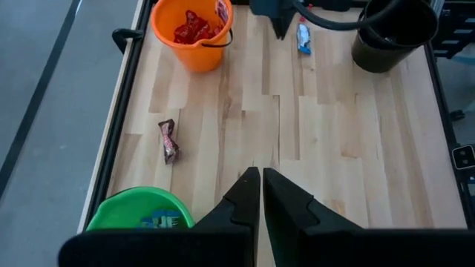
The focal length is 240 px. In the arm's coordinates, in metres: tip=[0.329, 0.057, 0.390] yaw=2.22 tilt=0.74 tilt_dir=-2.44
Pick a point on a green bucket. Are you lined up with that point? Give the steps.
Green bucket: at (130, 206)
Where the gripper would land if lowered vertically: (254, 222)
Gap right in the picture: about -0.206 m
Gap up in the picture: about 0.020 m
Picture right, in the arm's axes = (cos(yaw), sin(yaw)) = (cos(2.22), sin(2.22)) = (-0.605, 0.797)
Picture up, in the arm's axes = (-sin(yaw), cos(yaw)) = (-0.797, -0.605)
Move = gap right * picture right + gap up * picture up = -0.206 * (-0.605, 0.797) + 0.020 * (-0.797, -0.605) = (0.109, -0.176) m
Target = tip + move = (0.329, 0.057) + (0.109, -0.176) = (0.438, -0.119) m
Distance to move = sqrt(0.109^2 + (-0.176)^2) = 0.207 m
Lined up (within 0.02 m)? 0.207 >= 0.02, so no
